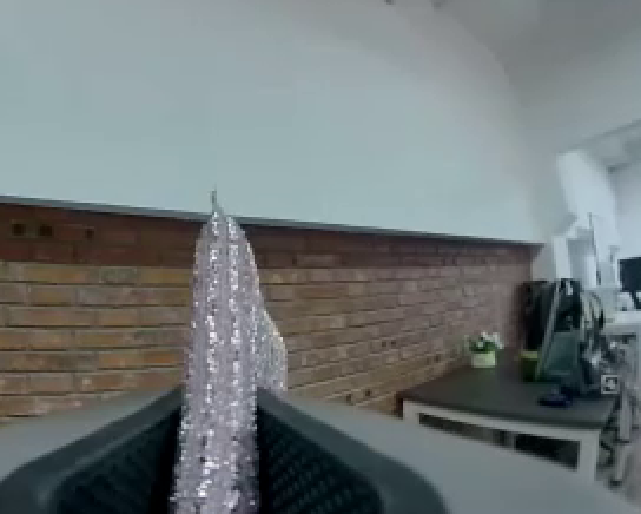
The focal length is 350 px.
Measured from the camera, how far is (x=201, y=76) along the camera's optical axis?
94.3 cm

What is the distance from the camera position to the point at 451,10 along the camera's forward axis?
2.250 metres

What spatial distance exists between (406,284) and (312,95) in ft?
3.016

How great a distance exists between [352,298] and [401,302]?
308 millimetres

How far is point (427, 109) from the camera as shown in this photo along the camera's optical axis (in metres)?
1.750

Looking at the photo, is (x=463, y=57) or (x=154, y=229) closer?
(x=154, y=229)

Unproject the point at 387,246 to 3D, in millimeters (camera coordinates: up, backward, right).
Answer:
(44, -1598, 295)

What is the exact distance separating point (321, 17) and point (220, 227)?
1.593 meters

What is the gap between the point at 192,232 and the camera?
1.018m

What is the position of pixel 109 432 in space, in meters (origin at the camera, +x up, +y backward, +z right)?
(-0.040, -0.065, -0.043)

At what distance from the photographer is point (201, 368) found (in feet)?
0.296

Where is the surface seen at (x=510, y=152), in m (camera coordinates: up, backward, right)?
(0.698, -2.431, 1.364)

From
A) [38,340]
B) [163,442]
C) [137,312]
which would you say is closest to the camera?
[163,442]

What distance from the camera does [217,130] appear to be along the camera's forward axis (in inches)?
37.75

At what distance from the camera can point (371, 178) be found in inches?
53.96

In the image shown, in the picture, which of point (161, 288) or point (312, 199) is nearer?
point (161, 288)

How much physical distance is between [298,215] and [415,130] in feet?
2.859

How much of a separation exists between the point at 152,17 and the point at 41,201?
26.30 inches

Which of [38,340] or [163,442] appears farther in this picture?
[38,340]

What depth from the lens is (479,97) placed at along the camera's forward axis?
2.254 m

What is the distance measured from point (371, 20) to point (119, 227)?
1.560 m

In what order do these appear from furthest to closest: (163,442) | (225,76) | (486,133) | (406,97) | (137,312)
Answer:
(486,133) → (406,97) → (225,76) → (137,312) → (163,442)

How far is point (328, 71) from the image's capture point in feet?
4.311
